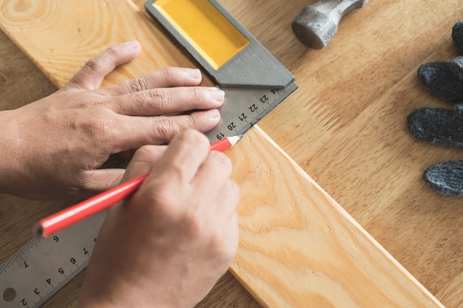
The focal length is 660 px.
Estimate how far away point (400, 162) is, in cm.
61.5
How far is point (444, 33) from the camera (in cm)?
64.3
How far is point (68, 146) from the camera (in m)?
0.560
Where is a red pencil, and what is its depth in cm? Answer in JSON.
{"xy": [106, 199], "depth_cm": 45.6}
